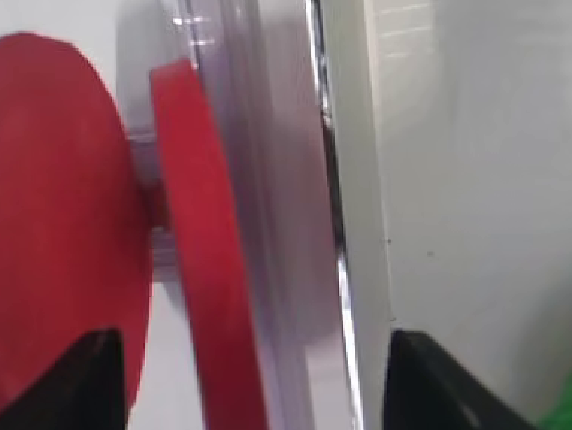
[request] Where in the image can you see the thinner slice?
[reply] 209,314
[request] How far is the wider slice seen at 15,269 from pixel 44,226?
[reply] 1.2 centimeters
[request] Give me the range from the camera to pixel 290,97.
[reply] 16.3 centimeters
